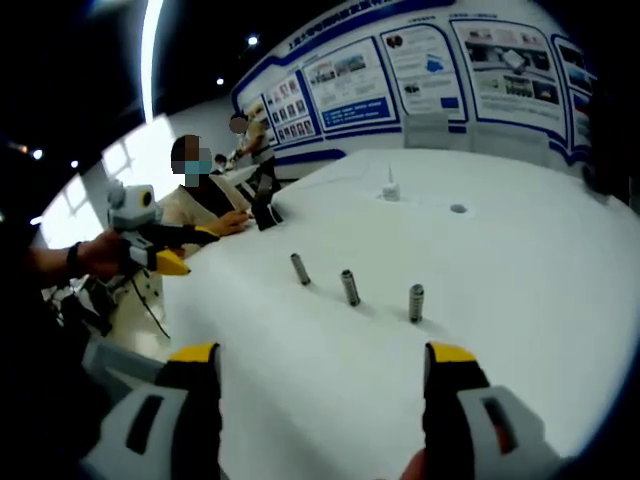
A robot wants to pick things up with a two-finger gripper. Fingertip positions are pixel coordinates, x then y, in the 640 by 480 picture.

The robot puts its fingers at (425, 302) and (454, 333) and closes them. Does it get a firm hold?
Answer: No

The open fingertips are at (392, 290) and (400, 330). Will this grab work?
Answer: No

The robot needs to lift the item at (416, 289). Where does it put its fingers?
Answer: [[392, 303], [440, 307]]

